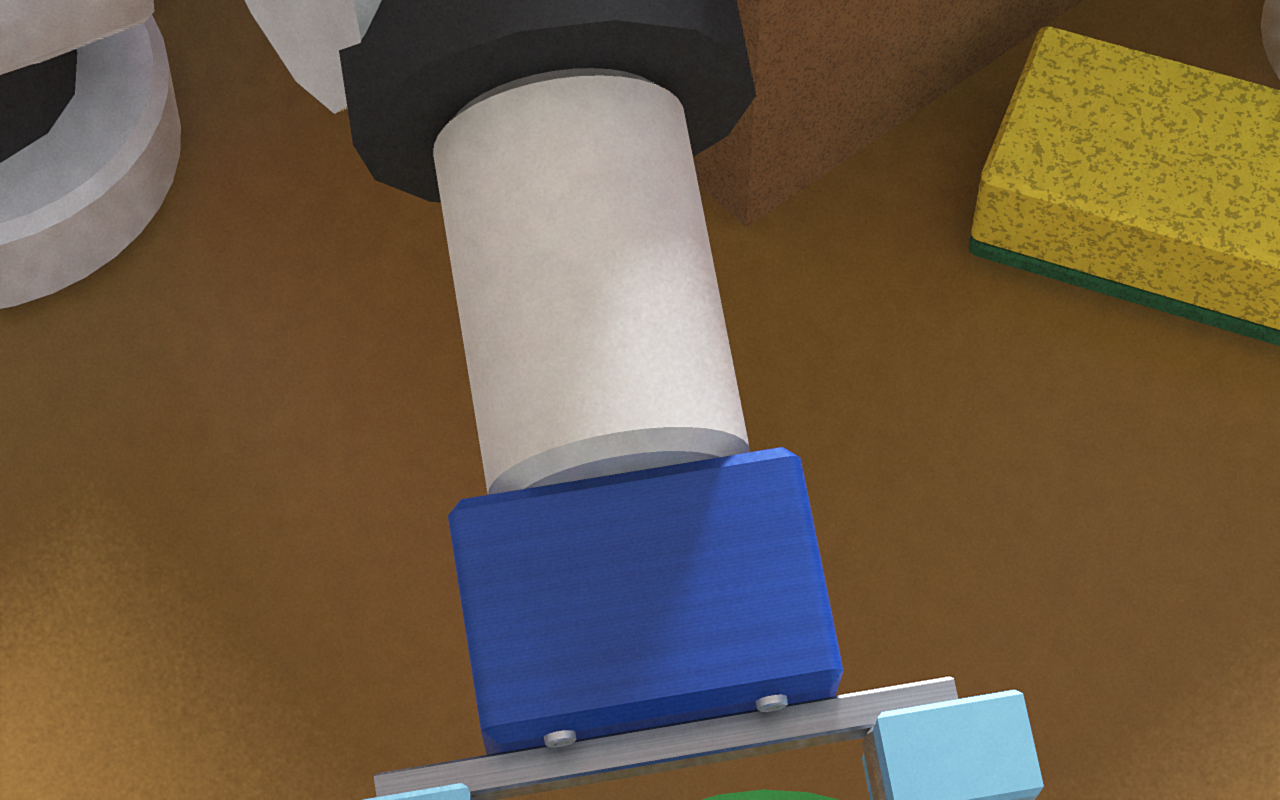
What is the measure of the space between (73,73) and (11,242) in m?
0.057

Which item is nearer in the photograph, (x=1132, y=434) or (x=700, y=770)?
(x=700, y=770)

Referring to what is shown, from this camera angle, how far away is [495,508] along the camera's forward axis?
0.434m

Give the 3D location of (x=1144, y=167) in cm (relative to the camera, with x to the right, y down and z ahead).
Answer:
(14.1, -6.5, 75.3)

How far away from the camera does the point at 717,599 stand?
42.9 centimetres

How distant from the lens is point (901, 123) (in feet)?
2.652

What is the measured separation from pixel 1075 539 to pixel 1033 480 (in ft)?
0.070

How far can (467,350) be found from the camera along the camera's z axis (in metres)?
0.452

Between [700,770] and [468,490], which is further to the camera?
[468,490]

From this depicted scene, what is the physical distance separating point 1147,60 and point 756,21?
0.429 feet

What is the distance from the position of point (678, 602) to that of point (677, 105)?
8.9 centimetres

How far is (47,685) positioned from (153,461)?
73mm

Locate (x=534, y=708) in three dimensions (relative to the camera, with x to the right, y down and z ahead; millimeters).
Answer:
(-17, 48, 423)

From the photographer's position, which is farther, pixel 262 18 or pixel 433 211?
pixel 433 211

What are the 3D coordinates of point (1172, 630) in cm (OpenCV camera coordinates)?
(14.0, 6.0, 70.7)

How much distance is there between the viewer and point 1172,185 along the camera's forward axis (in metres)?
0.749

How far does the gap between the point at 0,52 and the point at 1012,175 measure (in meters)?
0.277

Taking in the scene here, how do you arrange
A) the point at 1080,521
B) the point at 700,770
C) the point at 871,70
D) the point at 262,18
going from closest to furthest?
the point at 262,18 < the point at 700,770 < the point at 1080,521 < the point at 871,70

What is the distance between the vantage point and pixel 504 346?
44.0 centimetres

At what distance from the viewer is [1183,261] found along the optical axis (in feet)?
2.451

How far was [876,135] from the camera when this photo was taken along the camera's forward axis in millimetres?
803

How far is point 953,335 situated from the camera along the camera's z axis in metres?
0.762

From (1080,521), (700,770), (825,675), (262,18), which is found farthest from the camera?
(1080,521)
